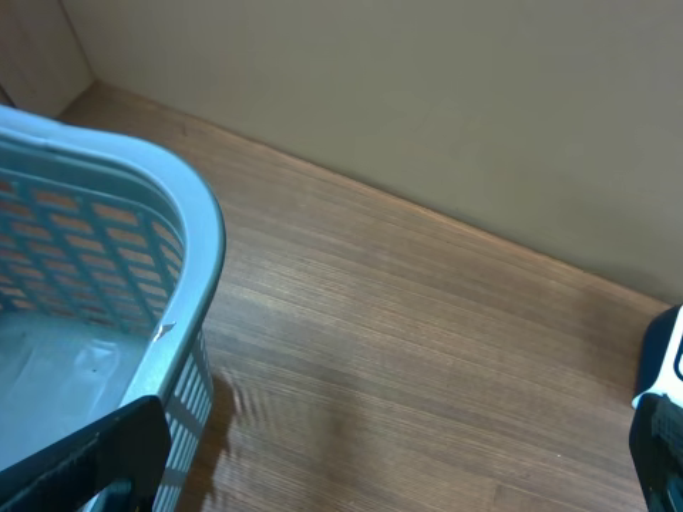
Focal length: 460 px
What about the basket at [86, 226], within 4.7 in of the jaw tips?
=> No.
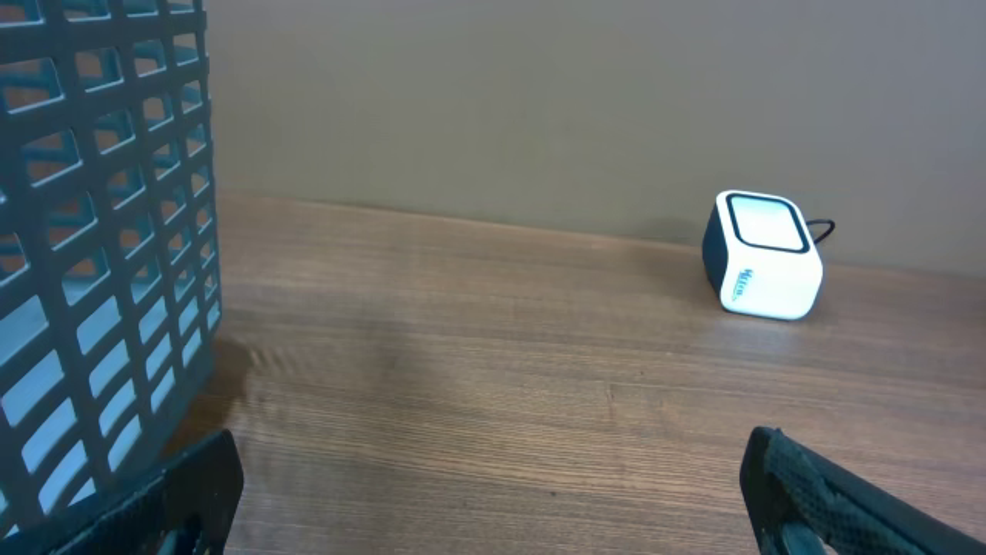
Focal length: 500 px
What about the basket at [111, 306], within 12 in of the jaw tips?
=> Yes.
